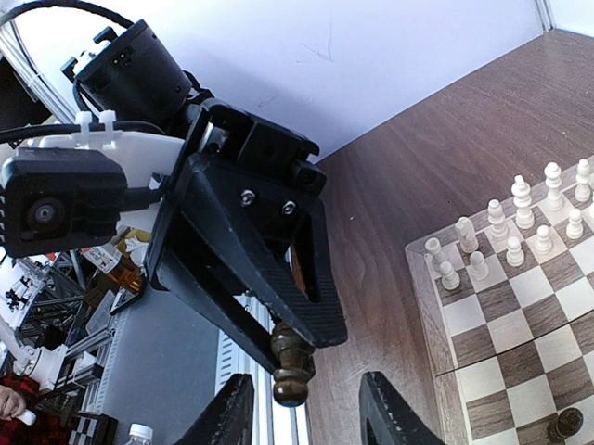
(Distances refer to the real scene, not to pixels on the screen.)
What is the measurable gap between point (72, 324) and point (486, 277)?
3.795 meters

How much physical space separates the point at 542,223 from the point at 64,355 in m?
1.099

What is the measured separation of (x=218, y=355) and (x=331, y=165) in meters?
0.375

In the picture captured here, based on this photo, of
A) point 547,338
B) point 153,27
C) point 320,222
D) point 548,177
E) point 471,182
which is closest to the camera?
point 320,222

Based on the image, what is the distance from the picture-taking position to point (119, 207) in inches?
4.29

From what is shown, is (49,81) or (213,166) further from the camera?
(49,81)

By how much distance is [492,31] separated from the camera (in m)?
0.507

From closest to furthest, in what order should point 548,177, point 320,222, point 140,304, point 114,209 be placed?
point 114,209 → point 320,222 → point 548,177 → point 140,304

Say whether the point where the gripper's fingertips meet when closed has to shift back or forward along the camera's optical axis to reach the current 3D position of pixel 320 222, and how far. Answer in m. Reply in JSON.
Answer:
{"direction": "forward", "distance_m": 0.049}

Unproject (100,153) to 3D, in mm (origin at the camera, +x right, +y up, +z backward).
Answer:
(-78, 26, -104)

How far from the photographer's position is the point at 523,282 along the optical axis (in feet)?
0.684

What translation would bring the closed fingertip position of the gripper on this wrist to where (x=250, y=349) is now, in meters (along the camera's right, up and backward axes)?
(-0.020, 0.010, -0.011)

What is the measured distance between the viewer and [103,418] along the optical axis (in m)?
0.376

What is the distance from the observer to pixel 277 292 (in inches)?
3.81

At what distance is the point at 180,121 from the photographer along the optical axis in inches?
7.18

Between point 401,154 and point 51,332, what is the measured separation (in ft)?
11.543

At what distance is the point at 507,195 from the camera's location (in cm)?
29.8

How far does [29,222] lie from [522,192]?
30.6cm

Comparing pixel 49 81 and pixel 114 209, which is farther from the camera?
pixel 49 81

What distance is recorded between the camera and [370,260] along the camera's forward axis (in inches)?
14.22

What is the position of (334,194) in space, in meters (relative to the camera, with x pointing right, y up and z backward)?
(0.053, 0.041, -0.500)

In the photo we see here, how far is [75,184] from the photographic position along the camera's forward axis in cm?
8.9

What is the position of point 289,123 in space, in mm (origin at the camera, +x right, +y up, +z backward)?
(-25, 195, -616)

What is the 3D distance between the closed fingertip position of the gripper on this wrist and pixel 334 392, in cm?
21.3

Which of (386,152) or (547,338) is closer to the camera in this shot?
(547,338)

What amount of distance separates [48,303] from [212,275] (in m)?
3.791

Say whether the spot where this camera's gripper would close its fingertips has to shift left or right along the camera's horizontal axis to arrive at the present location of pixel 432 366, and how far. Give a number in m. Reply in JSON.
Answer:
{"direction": "right", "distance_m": 0.101}
